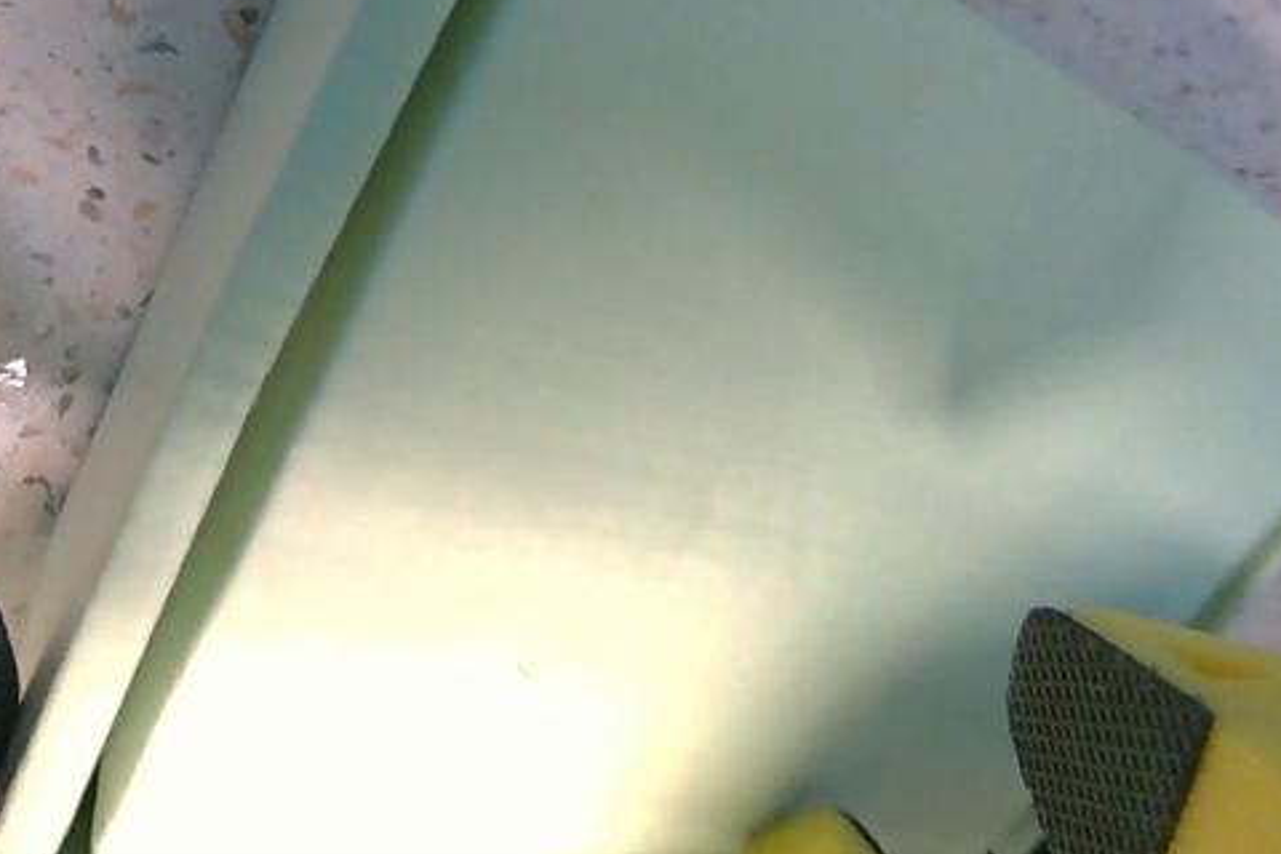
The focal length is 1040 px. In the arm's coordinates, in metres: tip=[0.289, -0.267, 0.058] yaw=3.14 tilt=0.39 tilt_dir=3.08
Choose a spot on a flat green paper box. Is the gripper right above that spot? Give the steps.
Flat green paper box: pixel (711, 308)
Where the gripper would land: (482, 603)
Gap right in the picture ~ 0.023 m
Gap up in the picture ~ 0.027 m
Picture right, in the arm's axes = (cos(yaw), sin(yaw)) = (cos(3.14), sin(3.14)) = (-1.000, 0.002)
Picture up, in the arm's axes = (-sin(yaw), cos(yaw)) = (-0.002, -1.000)
Move = gap right * picture right + gap up * picture up = 0.023 * (-1.000, 0.002) + 0.027 * (-0.002, -1.000) = (-0.023, -0.027) m
Target = tip + move = (0.289, -0.267) + (-0.023, -0.027) = (0.266, -0.294) m
Length of the move = sqrt((-0.023)**2 + (-0.027)**2) = 0.035 m
Lined up (within 0.02 m)? 0.035 >= 0.02, so no
